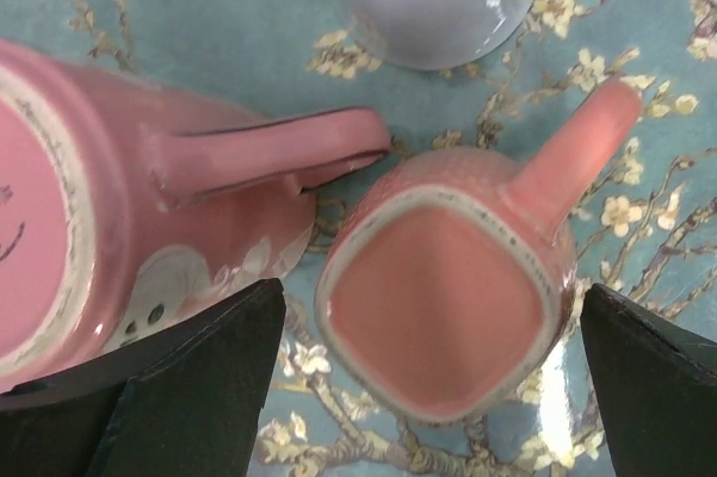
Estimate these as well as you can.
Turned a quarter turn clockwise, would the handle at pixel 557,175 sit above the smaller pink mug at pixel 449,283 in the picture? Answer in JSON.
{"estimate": "no"}
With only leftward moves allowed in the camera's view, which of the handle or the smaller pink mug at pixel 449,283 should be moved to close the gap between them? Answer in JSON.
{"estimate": "the handle"}
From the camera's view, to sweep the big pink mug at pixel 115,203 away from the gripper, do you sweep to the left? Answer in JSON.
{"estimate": "yes"}
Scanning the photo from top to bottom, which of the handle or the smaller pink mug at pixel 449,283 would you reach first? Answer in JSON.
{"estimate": "the handle"}
